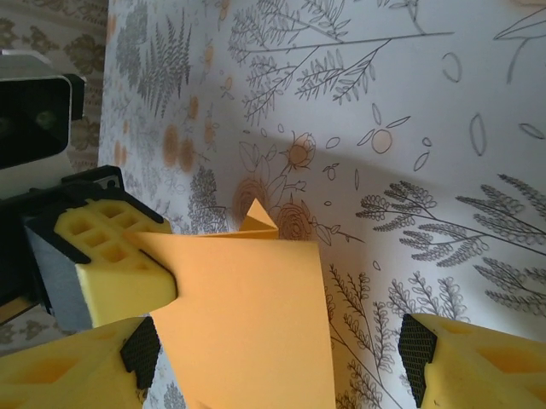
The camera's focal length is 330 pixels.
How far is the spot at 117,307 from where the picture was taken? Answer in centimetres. About 14.3 cm.
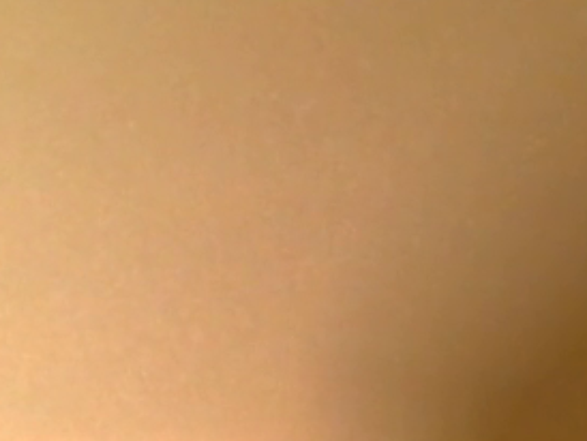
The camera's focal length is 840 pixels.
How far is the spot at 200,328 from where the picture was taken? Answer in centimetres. About 8.4 cm.
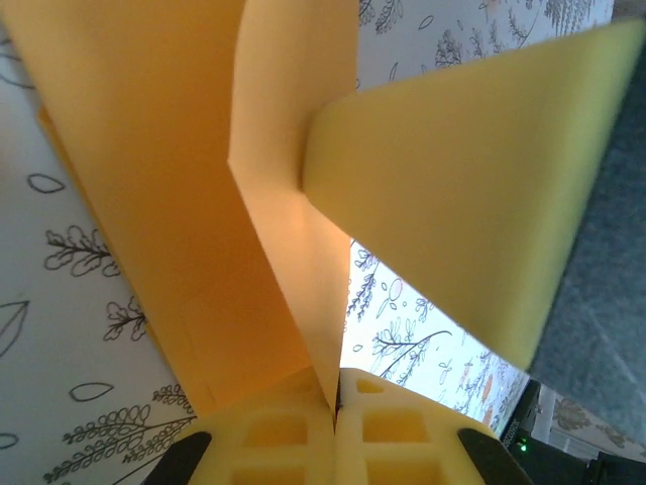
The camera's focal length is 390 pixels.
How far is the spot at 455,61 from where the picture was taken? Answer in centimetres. About 15.5 cm.
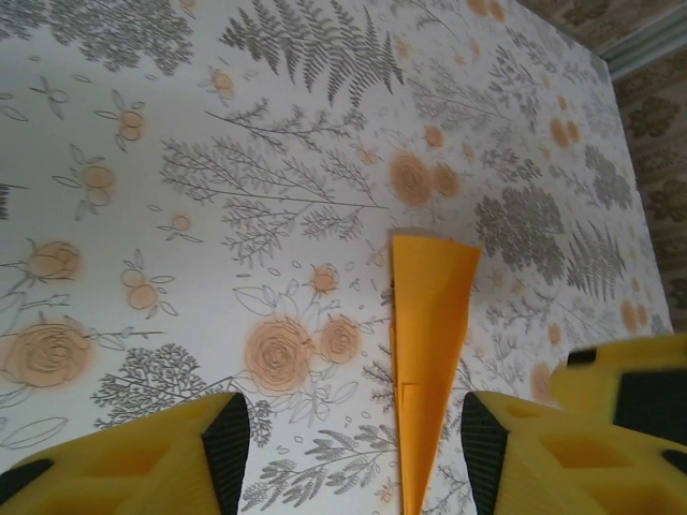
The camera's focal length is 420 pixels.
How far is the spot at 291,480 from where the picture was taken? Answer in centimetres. About 22.2 cm.
